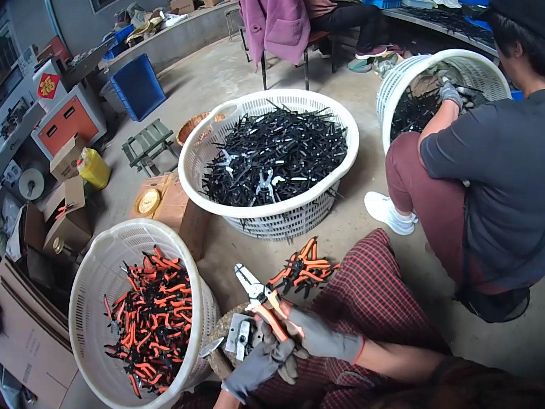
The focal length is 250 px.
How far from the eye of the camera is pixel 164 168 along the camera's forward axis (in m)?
1.45

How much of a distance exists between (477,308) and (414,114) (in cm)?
88.5

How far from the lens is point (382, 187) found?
3.259 feet

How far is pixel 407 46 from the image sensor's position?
1945mm

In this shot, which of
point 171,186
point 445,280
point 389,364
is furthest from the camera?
point 171,186

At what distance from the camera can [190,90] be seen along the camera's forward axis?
2045 millimetres

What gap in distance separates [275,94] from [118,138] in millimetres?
1657

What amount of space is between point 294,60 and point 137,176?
48.63 inches

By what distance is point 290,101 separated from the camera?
3.494 ft

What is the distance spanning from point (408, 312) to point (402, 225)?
52.8 cm

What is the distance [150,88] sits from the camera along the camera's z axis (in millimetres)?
1904

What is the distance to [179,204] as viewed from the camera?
0.94m

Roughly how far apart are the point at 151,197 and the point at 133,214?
0.11 metres

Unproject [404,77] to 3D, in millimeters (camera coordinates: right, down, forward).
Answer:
(433, -455, 706)

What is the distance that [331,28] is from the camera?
1299 millimetres

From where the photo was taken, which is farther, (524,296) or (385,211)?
(385,211)

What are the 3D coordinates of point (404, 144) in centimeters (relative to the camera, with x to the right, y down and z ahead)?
(32.8, -15.7, 56.1)

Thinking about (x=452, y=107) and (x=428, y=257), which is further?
(x=428, y=257)

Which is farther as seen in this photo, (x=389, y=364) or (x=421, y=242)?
(x=421, y=242)

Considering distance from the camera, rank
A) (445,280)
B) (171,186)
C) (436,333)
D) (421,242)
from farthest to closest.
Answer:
(171,186), (421,242), (445,280), (436,333)

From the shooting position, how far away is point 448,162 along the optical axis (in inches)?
15.29

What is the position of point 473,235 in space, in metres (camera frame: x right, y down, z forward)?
(0.447, 0.066, 0.429)

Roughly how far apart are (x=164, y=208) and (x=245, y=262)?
0.40 m
